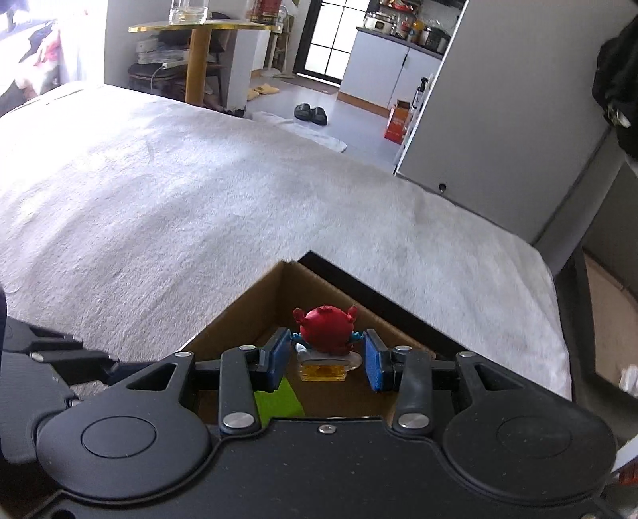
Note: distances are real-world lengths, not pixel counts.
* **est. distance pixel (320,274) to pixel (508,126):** 132.2 centimetres
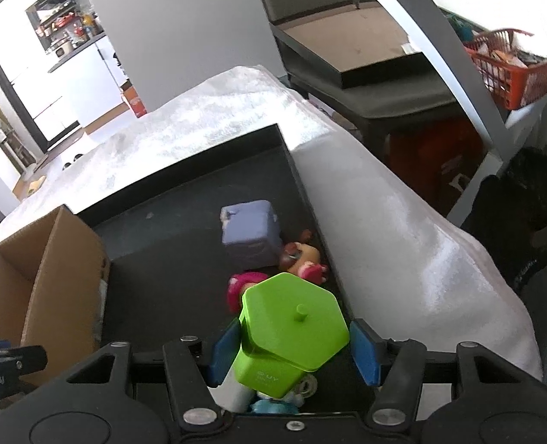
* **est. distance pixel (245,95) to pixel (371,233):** 36.4 centimetres
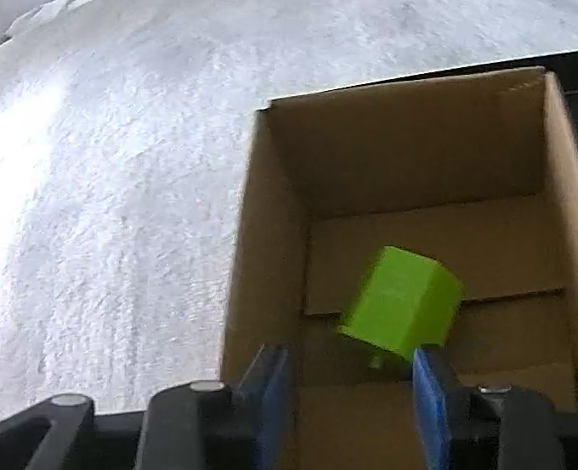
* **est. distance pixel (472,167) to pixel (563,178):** 6.3 centimetres
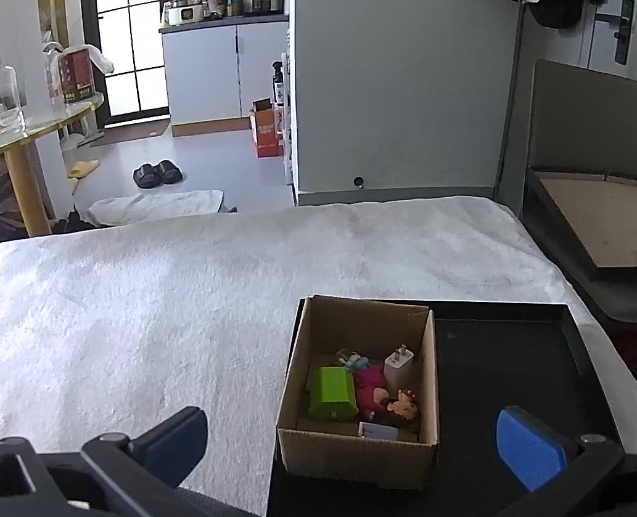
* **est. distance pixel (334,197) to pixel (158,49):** 194.4 centimetres
